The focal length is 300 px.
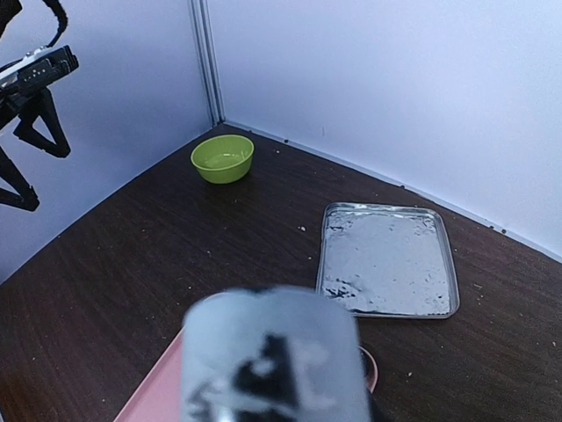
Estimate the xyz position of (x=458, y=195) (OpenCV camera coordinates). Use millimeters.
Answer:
(303, -23, 460)

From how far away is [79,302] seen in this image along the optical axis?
0.349 m

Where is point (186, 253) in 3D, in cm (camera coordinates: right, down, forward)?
(-14.4, 6.5, 41.5)

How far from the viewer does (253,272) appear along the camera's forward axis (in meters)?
0.388

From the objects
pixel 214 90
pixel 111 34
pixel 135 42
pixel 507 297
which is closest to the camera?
pixel 507 297

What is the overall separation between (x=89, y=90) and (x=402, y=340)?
65.1cm

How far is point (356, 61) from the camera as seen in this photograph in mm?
444

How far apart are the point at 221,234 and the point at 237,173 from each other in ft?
0.373

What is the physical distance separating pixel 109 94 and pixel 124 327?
436 mm

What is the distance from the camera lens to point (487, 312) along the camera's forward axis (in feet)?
1.023

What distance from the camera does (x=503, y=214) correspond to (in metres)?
0.416

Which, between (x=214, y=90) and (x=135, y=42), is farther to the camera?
(x=214, y=90)

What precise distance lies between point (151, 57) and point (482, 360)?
763mm

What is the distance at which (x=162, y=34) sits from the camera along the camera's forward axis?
522mm

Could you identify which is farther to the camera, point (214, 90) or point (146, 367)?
point (214, 90)

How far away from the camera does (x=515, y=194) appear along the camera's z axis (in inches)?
15.12

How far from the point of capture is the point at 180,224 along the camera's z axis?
459 millimetres

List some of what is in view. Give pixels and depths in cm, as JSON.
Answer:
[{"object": "foil-lined metal tray", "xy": [386, 258], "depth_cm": 38.8}, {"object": "green bowl", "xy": [224, 158], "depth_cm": 55.8}]
